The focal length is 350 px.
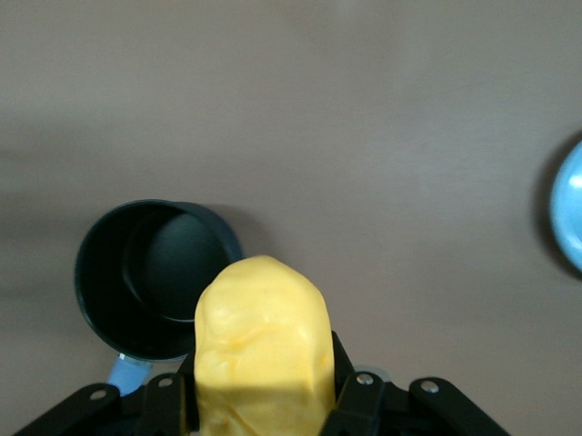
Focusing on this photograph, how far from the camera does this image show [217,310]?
11.8 centimetres

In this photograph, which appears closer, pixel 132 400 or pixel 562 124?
pixel 132 400

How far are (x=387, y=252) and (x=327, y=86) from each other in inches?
8.32

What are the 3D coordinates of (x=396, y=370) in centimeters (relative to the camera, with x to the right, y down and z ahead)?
(13.0, 18.9, 43.8)

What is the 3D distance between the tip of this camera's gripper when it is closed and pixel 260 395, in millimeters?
56

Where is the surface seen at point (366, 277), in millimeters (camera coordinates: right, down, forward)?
(89, 71, 432)

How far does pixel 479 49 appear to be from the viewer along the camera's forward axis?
1.328 ft

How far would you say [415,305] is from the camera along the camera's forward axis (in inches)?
16.98

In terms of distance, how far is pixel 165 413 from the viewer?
0.304ft

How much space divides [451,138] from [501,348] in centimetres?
26.5

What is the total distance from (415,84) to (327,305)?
286mm

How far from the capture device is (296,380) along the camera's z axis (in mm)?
110

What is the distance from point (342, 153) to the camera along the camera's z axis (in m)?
0.42

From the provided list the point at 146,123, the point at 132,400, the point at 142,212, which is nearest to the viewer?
the point at 132,400

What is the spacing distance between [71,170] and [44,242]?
0.331 feet

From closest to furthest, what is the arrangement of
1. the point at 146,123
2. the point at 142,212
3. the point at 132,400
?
the point at 132,400, the point at 142,212, the point at 146,123

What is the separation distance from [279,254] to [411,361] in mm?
212

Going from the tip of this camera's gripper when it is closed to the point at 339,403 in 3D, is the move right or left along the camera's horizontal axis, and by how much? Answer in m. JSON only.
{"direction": "right", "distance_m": 0.024}

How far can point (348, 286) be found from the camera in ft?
1.42

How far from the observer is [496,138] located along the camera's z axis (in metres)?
0.41

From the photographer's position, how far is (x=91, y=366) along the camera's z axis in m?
0.46

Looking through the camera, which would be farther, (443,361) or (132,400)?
(443,361)

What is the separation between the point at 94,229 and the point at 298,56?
298mm

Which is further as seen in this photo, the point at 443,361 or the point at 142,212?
the point at 443,361

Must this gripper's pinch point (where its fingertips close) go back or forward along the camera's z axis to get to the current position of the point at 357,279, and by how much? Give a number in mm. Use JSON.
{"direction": "forward", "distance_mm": 269}

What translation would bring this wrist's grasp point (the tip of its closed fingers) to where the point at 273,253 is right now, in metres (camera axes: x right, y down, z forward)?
(-0.014, -0.017, 0.271)

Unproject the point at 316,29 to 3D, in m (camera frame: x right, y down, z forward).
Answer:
(0.027, -0.224, 0.412)
